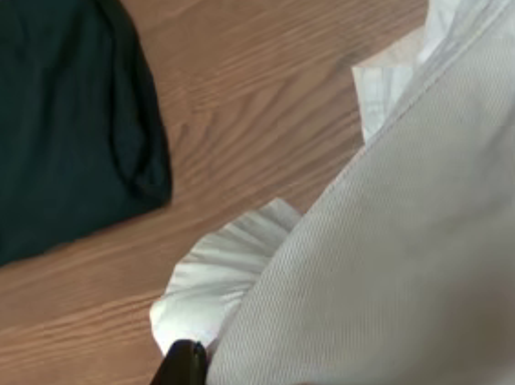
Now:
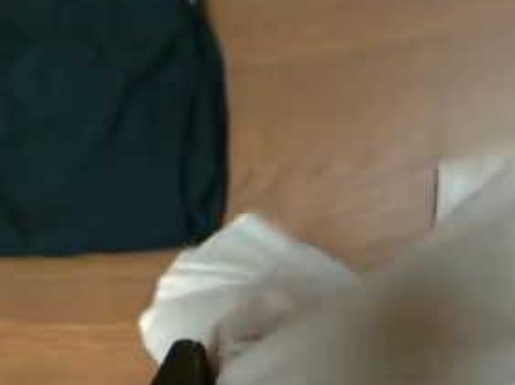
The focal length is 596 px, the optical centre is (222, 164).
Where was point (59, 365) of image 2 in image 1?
[65, 357]
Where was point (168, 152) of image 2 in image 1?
[96, 129]
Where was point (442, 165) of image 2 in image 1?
[355, 65]
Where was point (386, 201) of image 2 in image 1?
[313, 118]
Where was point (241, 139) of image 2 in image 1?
[169, 97]
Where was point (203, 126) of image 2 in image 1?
[124, 95]
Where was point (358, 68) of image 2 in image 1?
out of view
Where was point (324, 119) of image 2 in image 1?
[238, 54]
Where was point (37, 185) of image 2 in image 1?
out of view
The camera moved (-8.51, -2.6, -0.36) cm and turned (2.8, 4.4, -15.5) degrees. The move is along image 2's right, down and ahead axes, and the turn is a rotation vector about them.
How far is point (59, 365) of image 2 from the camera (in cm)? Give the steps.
In image 1: (65, 357)
Lens distortion: small
With the camera's turn undone = (65, 357) rotated by (-2.8, -4.4, 15.5) degrees = (-40, 337)
Disparity in x = -40 - 59 = -99 px
Pixels from centre = -40 - 222 = -262 px
Depth = (focal length · move right - pixels from centre · move ahead) / disparity = (596 · (-8.51) - (-262) · (-0.36)) / (-99) = (-5071.96 - 94.32) / (-99) = -5166.28 / (-99) = 52.2 cm
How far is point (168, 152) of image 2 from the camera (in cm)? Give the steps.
In image 1: (96, 129)
Lens distortion: small
With the camera's turn undone = (96, 129) rotated by (-2.8, -4.4, 15.5) degrees = (59, 118)
Disparity in x = 59 - 168 = -109 px
Pixels from centre = 59 - 222 = -163 px
Depth = (focal length · move right - pixels from centre · move ahead) / disparity = (596 · (-8.51) - (-163) · (-0.36)) / (-109) = (-5071.96 - 58.68) / (-109) = -5130.64 / (-109) = 47.1 cm
